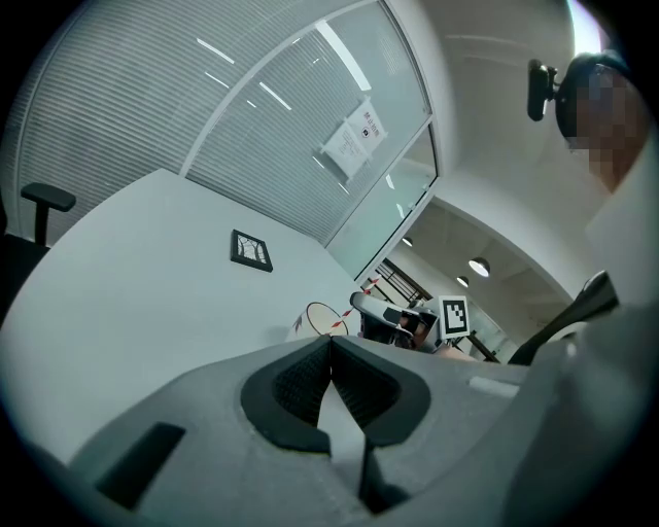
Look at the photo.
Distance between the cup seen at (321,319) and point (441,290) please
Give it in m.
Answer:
6.062 meters.
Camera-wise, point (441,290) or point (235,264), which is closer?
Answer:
Point (235,264).
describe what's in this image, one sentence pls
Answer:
A fisheye wrist view of a gripper over a white table in an office, with a small black-framed item, a cup-like container and another device with a square black-and-white marker on it, and a person with a blurred face at the upper right.
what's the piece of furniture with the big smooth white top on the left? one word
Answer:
Table
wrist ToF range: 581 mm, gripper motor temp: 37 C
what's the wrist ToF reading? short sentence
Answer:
The wrist ToF range reads 581 mm.
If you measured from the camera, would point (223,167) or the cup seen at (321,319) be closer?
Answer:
The cup seen at (321,319).
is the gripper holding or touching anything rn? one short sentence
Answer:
No, the gripper doesn't appear to be holding or touching anything.
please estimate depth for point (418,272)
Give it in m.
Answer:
5.333 meters.
